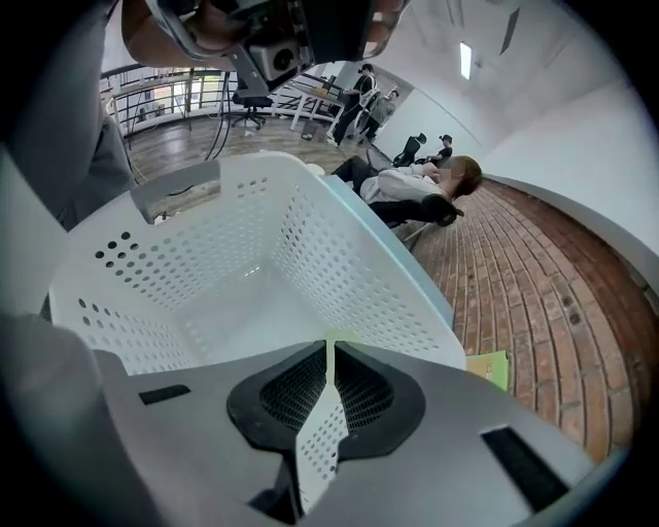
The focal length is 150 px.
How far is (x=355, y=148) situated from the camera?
118.57 inches

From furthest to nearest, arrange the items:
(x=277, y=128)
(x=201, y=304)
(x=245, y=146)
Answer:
(x=277, y=128)
(x=245, y=146)
(x=201, y=304)

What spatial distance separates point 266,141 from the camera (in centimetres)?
180.4

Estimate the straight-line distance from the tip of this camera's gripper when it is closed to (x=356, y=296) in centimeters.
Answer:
12.0

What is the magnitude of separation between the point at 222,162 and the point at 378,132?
470.9 centimetres

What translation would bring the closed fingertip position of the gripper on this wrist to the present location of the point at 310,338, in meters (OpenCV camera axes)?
(-0.030, 0.086, 0.180)

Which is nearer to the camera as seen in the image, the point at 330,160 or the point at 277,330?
the point at 277,330

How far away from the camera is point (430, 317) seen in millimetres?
157

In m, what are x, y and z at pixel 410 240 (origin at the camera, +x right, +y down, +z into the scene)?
(1.142, -0.369, 2.059)

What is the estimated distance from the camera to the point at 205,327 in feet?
0.710

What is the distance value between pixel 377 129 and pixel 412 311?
4.562m

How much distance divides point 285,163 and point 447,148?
3.742 m

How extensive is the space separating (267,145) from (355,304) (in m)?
2.495

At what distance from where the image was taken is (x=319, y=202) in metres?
0.176

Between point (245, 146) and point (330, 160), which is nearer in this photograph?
point (245, 146)

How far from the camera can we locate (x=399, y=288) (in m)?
0.167

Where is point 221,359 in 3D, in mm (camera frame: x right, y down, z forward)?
(-182, 158, 211)

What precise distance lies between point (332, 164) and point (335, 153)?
0.443 metres

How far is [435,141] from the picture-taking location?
253.5cm

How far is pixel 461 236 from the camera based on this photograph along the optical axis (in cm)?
110.2

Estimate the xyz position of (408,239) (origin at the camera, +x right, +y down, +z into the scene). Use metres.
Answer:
(1.105, -0.381, 2.050)

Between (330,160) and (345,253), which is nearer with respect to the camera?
(345,253)

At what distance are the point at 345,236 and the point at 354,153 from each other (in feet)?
11.753

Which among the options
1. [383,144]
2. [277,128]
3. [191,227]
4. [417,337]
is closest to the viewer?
[191,227]

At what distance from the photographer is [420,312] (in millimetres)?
163

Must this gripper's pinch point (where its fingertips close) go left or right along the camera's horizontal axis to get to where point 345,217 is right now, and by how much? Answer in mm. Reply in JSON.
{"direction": "right", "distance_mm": 24}

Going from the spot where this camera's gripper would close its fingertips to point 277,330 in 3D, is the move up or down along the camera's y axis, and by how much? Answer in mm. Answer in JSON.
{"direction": "down", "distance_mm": 66}
